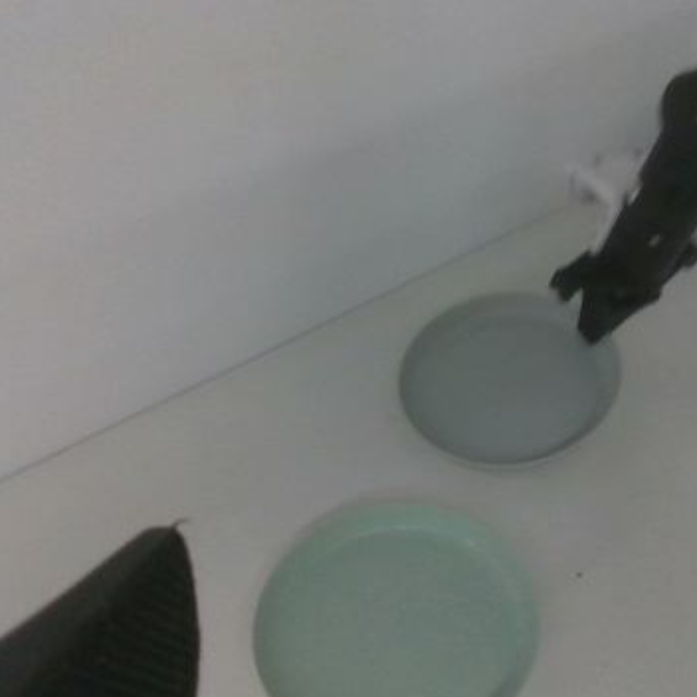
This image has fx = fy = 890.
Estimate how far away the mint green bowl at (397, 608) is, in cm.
59.8
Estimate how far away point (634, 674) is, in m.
0.577
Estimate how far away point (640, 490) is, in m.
0.685
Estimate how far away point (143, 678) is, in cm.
10.0
